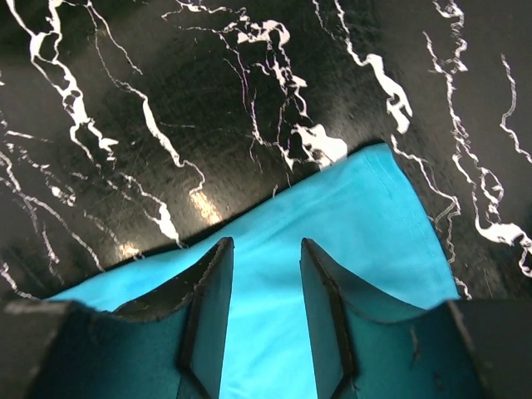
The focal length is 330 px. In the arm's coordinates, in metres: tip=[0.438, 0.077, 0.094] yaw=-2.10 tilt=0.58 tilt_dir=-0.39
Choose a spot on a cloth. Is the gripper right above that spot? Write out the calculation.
Cloth: pixel (359, 208)
Spot straight below the gripper: (277, 197)
Error right in the picture: about 0.057 m
Error up in the picture: about -0.007 m
Picture right, in the arm's axes = (cos(yaw), sin(yaw)) = (cos(-2.10), sin(-2.10)) = (-0.505, -0.863)
Picture up, in the arm's axes = (-sin(yaw), cos(yaw)) = (0.863, -0.505)
Move = error right * picture right + error up * picture up = 0.057 * (-0.505, -0.863) + (-0.007) * (0.863, -0.505) = (-0.035, -0.046) m
New position = tip + move = (0.438, 0.077) + (-0.035, -0.046) = (0.403, 0.031) m
Length of the move = sqrt((-0.035)^2 + (-0.046)^2) = 0.058 m
Lined up (within 0.02 m)? 0.058 >= 0.02, so no
